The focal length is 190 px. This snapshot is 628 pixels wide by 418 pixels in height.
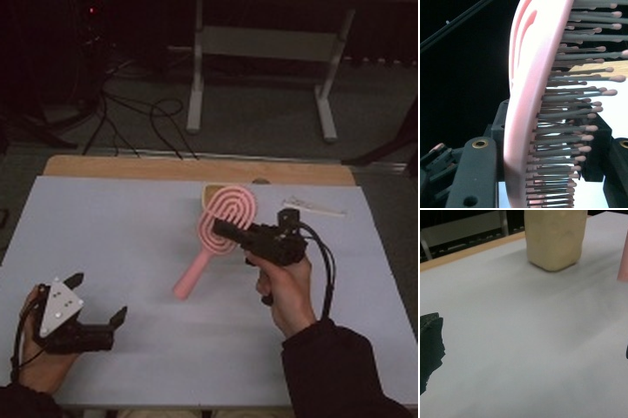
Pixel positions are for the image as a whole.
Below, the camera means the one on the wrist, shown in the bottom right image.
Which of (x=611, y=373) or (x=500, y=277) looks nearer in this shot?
(x=611, y=373)

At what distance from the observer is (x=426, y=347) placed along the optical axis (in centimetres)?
7.4

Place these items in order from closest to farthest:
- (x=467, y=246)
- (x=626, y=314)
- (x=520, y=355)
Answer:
(x=520, y=355) < (x=626, y=314) < (x=467, y=246)

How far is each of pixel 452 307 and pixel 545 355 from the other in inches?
6.35

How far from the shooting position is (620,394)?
0.17 metres

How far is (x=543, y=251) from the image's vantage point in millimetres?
315

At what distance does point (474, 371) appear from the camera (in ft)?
0.64

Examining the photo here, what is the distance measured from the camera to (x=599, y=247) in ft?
1.33

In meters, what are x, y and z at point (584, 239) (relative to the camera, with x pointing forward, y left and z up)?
(0.443, -0.140, 0.173)

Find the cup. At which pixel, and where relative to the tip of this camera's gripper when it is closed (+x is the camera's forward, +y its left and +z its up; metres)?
[555,238], offset (0.179, -0.043, 0.125)

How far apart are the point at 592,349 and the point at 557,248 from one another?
0.17 m

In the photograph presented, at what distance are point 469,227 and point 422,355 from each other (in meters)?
1.82

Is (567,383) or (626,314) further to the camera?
(626,314)

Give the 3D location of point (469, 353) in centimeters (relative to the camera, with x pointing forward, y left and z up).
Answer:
(21.3, 6.2, -4.5)

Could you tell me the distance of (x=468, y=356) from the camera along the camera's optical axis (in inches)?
8.25

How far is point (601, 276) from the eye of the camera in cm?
31.9

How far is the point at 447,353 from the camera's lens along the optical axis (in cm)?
21.5

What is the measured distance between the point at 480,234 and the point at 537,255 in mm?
1640
